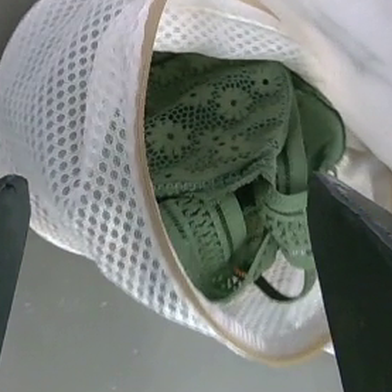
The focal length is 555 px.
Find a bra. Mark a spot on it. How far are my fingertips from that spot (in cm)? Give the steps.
Where the fingertips would meet: at (165, 188), depth ≈ 14.9 cm
Bra: at (224, 144), depth ≈ 21.3 cm
Ahead = object depth - fingertip depth = 21.3 - 14.9 = 6.4 cm
Right of the fingertips ≈ 2.3 cm
Down from the fingertips ≈ -0.8 cm
Distance = √(ahead² + right² + down²) = √(6.4² + 2.3² + (-0.8)²) = 6.8 cm
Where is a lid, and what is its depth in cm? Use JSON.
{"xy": [337, 3], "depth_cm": 18.3}
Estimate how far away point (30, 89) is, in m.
0.221
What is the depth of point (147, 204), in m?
0.180
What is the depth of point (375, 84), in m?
0.196
